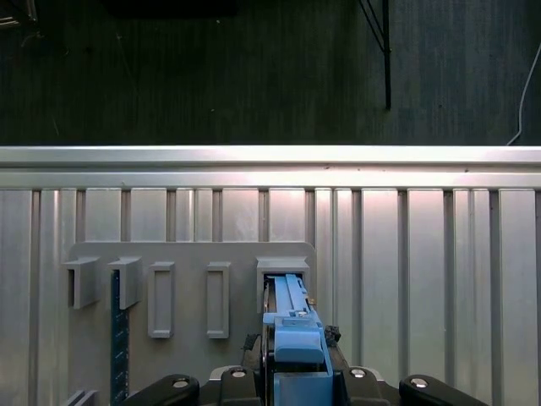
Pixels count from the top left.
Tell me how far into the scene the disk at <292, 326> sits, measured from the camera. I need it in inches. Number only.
5.1
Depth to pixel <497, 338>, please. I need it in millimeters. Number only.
282
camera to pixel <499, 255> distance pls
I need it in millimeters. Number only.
284
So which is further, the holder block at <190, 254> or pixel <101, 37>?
pixel <101, 37>
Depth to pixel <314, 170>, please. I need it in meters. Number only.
0.288
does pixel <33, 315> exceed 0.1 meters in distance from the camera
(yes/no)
Yes
